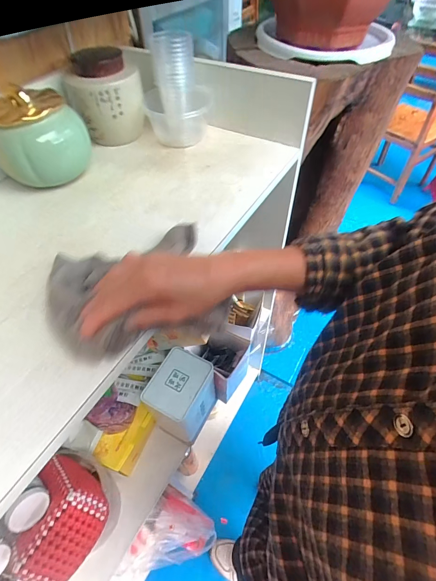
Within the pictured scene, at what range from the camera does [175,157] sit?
0.54 metres

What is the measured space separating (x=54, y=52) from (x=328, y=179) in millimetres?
630

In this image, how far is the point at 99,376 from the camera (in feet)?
0.97

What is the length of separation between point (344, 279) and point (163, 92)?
1.504ft

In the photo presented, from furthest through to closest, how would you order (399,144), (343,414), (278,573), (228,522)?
(399,144) → (228,522) → (278,573) → (343,414)

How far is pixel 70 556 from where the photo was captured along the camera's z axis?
435 millimetres

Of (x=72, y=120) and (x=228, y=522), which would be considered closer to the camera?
(x=72, y=120)

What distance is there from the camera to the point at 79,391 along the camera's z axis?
0.949 feet

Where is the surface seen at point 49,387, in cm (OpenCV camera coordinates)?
(-15.8, 9.1, 29.2)

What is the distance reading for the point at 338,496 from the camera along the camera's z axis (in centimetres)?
20.1

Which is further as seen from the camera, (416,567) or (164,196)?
(164,196)

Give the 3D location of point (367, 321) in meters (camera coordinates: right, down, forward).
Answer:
(0.128, 0.027, 0.268)

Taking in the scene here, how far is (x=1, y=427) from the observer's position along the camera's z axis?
270mm

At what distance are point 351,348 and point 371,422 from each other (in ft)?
0.27

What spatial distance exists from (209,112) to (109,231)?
0.32 metres

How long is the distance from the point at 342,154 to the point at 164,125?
0.43 metres

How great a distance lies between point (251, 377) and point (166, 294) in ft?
3.55

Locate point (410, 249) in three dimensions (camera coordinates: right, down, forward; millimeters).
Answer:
(157, -34, 254)

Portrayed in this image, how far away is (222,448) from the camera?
1.19 metres

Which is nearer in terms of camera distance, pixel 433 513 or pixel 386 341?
pixel 433 513

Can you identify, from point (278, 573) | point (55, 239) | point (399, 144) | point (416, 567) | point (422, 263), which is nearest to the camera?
point (416, 567)

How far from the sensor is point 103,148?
1.818 feet

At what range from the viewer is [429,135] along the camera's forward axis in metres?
1.72
